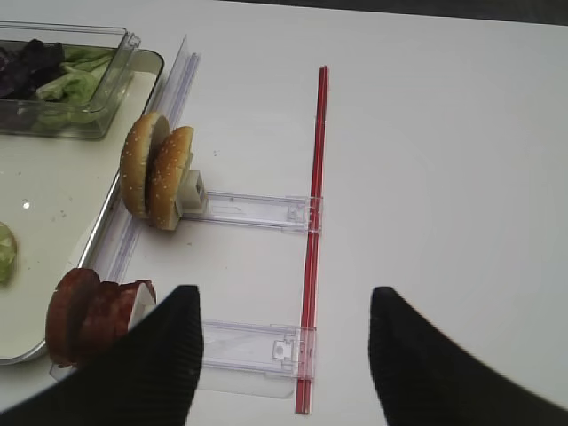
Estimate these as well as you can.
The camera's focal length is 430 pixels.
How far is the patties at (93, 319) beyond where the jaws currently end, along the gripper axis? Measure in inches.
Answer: 5.5 in
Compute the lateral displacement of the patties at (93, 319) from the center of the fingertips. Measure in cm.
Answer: 12.6 cm left
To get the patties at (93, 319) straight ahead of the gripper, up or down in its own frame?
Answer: down
